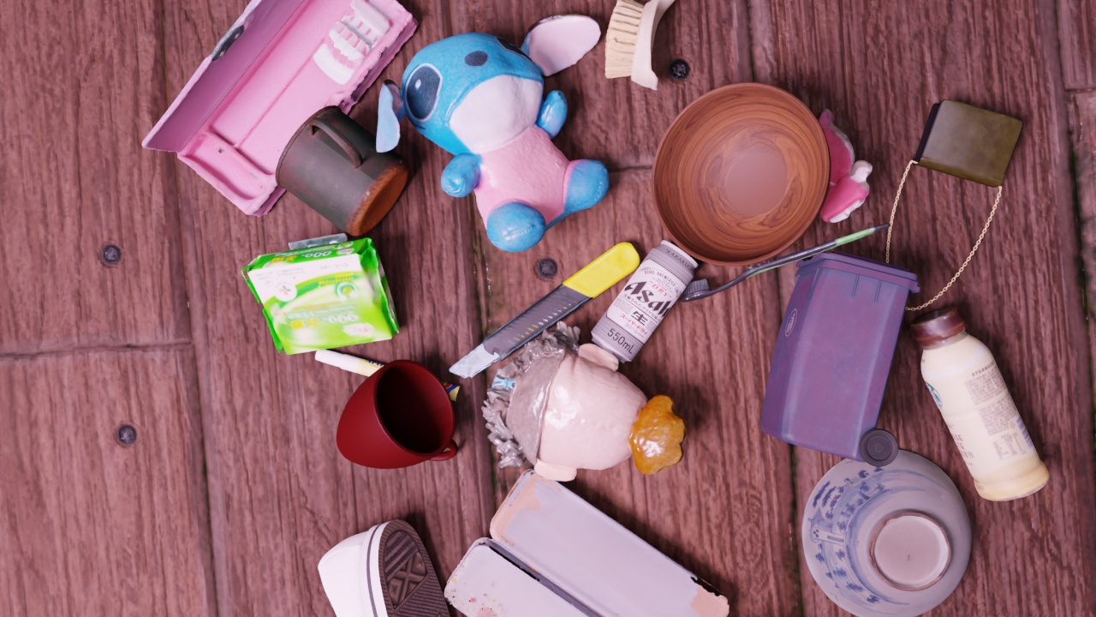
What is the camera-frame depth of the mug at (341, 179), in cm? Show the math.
Opposite edges: (292, 136), (392, 207)
Physical size across the view ≈ 10.3 cm
Size in the image = √((392 - 292)² + (207 - 136)²) = 123 px
Focal length ≈ 790 px
Distance from the camera = focal length × physical size / size in the image = 790 × 10.3 / 123 = 66.2 cm
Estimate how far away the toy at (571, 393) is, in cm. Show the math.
Opposite edges: (483, 418), (680, 418)
Physical size across the view ≈ 16.6 cm
Size in the image = 680 - 483 = 197 px
Distance from the camera = focal length × physical size / size in the image = 790 × 16.6 / 197 = 66.6 cm
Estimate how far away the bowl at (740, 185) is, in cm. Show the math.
Opposite edges: (740, 83), (740, 265)
Physical size across the view ≈ 15.3 cm
Size in the image = 265 - 83 = 182 px
Distance from the camera = focal length × physical size / size in the image = 790 × 15.3 / 182 = 66.4 cm
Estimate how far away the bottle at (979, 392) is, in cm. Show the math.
Opposite edges: (932, 311), (1022, 497)
Physical size across the view ≈ 17.5 cm
Size in the image = √((1022 - 932)² + (497 - 311)²) = 207 px
Distance from the camera = focal length × physical size / size in the image = 790 × 17.5 / 207 = 66.8 cm
